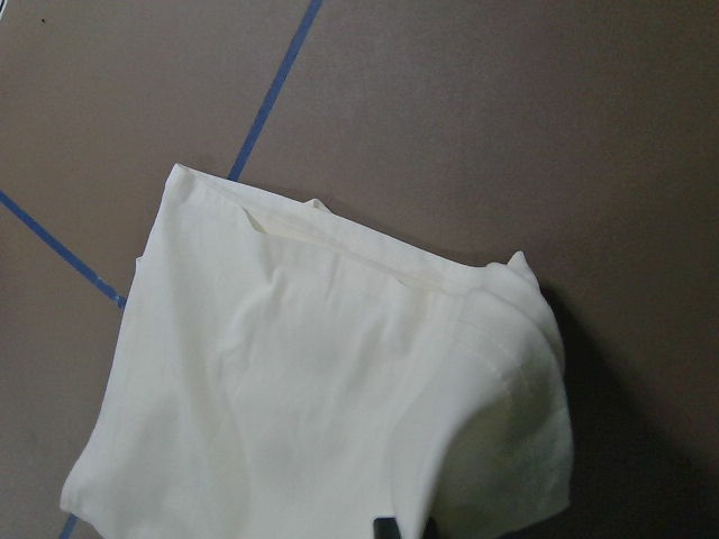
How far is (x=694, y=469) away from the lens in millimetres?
271

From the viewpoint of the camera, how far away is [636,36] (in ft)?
0.972

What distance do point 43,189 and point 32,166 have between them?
0.109 feet

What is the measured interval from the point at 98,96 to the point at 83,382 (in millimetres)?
274

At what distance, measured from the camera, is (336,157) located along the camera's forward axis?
1.242ft

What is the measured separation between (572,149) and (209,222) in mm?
275

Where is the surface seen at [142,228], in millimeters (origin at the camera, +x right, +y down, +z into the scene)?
(-196, -35, 465)

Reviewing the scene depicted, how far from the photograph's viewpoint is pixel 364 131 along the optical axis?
370 mm

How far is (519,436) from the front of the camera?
0.202 m

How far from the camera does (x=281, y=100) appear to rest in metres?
0.404

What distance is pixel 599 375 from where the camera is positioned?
11.54 inches

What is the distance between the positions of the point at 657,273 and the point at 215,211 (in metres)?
0.315

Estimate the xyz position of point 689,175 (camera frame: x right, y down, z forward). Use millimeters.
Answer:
(177, -50, 280)

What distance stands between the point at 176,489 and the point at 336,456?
0.148m

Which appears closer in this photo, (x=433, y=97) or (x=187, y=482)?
(x=433, y=97)

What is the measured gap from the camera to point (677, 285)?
280mm

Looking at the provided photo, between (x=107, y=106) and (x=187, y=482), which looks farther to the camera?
(x=107, y=106)

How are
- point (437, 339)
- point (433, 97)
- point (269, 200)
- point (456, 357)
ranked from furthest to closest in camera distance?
point (269, 200), point (433, 97), point (437, 339), point (456, 357)

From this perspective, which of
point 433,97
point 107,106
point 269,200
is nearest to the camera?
point 433,97

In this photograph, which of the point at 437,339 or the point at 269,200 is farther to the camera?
the point at 269,200

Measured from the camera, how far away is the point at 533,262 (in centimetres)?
31.3

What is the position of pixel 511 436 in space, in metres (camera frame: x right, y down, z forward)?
(0.059, 0.066, 0.202)

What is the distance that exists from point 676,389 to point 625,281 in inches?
2.46
